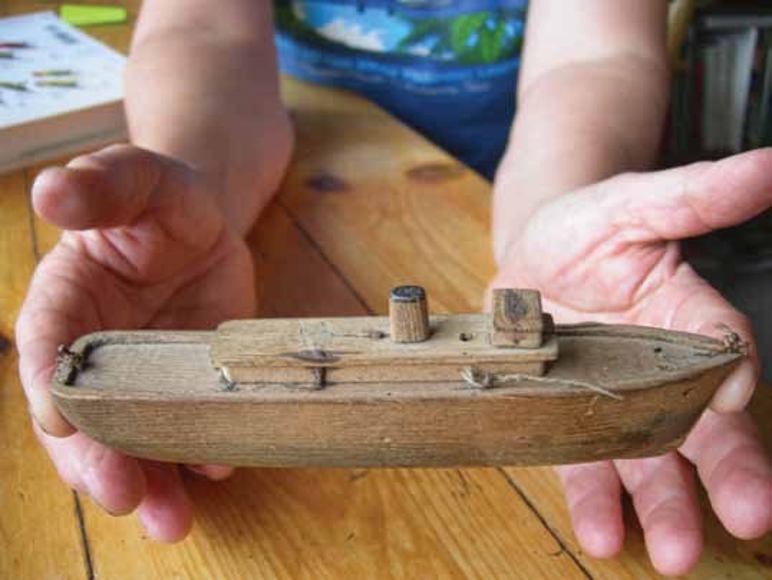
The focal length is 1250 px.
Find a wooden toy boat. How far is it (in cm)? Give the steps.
Location: (392, 391)
Opposite edges: (53, 391), (736, 362)
Apparent size = sqrt((736 - 53)**2 + (391 - 362)**2) = 684 px
Real size ~ 21.5 cm
Depth = focal length * real size / apparent size = 1250 * 21.5 / 684 = 39.3 cm
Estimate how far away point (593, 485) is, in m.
0.440
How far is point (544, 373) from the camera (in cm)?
38.8
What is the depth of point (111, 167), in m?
0.446
